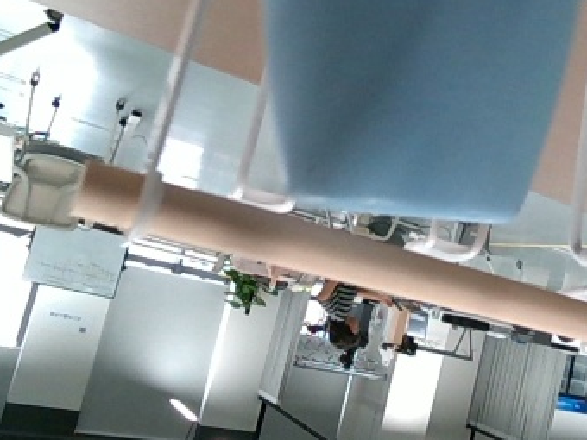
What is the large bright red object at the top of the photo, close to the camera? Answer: It is light blue, not red
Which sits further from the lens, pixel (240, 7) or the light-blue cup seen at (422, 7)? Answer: pixel (240, 7)
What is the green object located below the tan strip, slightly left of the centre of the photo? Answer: A leafy plant
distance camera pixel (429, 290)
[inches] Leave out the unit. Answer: 7.7
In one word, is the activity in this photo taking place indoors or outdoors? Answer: Indoors
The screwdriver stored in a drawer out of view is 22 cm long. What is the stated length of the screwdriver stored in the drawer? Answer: 22 cm
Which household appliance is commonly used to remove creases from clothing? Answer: An iron
